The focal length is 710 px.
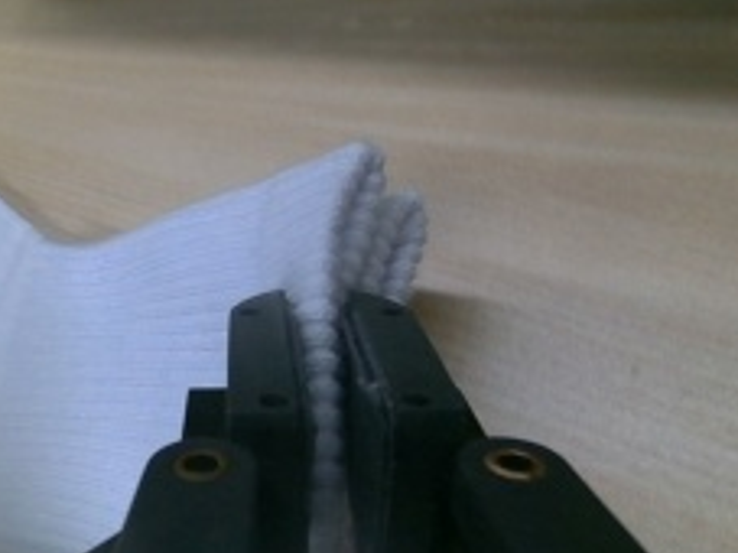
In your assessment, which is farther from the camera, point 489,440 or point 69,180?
point 69,180

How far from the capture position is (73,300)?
16.2 centimetres

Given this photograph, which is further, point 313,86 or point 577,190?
point 313,86

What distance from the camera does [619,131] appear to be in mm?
143

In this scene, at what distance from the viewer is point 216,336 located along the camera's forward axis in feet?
0.40

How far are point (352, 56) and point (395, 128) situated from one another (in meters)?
0.03

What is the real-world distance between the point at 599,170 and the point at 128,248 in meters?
0.10

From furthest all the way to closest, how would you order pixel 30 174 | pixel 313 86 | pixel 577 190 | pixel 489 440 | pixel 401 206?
1. pixel 30 174
2. pixel 313 86
3. pixel 577 190
4. pixel 401 206
5. pixel 489 440

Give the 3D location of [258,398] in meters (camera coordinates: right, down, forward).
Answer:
(-0.012, 0.013, 0.074)

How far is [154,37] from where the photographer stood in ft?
0.67

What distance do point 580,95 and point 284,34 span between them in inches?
3.06

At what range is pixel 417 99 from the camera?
0.16m

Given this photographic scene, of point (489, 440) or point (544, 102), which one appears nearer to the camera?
point (489, 440)

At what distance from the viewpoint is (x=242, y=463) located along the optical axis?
0.07m

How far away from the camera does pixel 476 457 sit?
7.1 cm

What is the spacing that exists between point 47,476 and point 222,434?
86mm

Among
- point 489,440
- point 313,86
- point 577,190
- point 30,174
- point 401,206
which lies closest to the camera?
point 489,440

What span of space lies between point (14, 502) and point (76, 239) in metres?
0.07

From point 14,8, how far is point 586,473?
0.789ft

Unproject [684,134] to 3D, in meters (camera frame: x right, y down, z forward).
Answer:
(0.055, -0.025, 0.138)

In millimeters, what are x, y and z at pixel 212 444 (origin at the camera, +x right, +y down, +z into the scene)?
(-15, 16, 67)

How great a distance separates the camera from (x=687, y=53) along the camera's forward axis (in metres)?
0.14

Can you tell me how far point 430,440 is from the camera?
0.243ft
